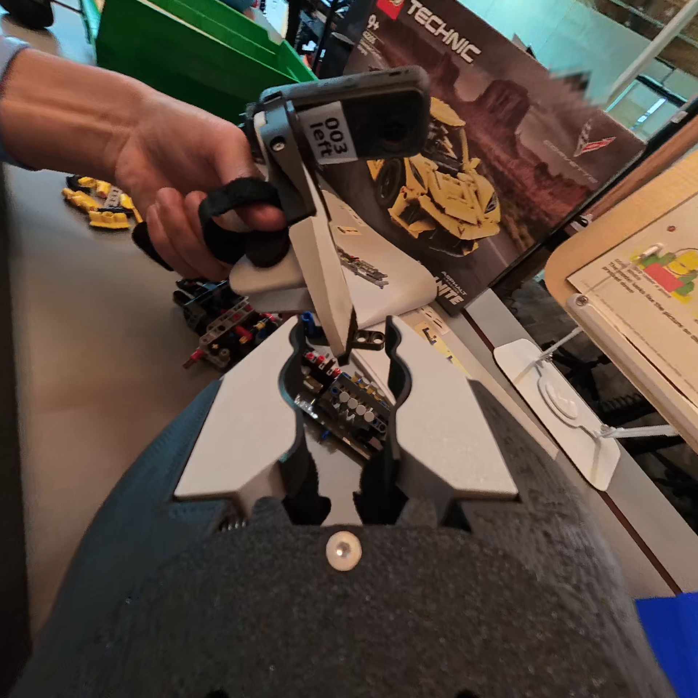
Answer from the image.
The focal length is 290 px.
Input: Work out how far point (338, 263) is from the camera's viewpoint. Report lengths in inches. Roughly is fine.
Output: 6in.
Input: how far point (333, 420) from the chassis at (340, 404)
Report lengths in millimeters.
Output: 14mm.
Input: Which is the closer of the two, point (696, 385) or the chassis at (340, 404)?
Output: The chassis at (340, 404).
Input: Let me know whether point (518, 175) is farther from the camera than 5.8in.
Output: Yes.
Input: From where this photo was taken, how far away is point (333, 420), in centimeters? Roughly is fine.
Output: 24cm.
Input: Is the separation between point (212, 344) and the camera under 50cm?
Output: Yes.
